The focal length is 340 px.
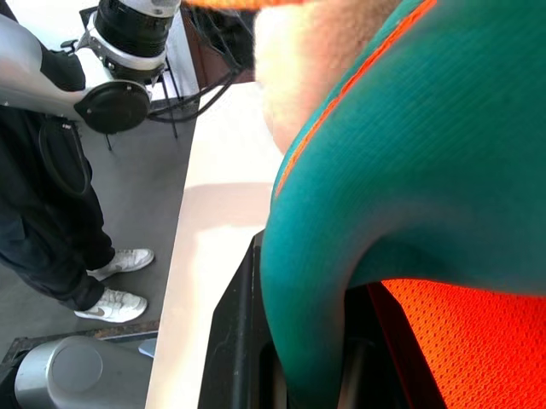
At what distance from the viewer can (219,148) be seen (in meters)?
0.507

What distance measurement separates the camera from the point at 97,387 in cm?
36.2

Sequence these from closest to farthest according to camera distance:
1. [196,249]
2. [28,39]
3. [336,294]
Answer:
[336,294]
[28,39]
[196,249]

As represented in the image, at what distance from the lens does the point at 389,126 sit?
0.052m

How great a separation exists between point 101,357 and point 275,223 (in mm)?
412

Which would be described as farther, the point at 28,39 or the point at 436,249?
the point at 28,39

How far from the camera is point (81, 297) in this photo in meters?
1.015

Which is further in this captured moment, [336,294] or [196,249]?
[196,249]

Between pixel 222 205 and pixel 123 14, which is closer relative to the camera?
pixel 123 14

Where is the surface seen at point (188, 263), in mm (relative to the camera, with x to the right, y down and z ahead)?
(-84, 63, 354)

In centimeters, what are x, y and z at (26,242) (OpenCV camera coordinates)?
(-61.0, 9.7, 83.6)

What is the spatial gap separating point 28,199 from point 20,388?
0.629 m

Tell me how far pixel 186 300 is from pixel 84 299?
34.45 inches

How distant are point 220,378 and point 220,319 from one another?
0.012m

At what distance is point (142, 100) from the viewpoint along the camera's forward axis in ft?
1.049

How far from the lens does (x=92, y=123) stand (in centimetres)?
30.9

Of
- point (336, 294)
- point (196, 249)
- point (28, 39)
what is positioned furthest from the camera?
point (196, 249)

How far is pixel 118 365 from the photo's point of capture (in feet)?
1.296

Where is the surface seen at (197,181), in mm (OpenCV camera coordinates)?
(-96, -31, 456)

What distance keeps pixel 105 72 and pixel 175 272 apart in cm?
19.9

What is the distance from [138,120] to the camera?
0.332m

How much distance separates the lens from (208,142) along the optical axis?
1.713 feet

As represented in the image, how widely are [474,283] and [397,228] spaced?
0.86 inches
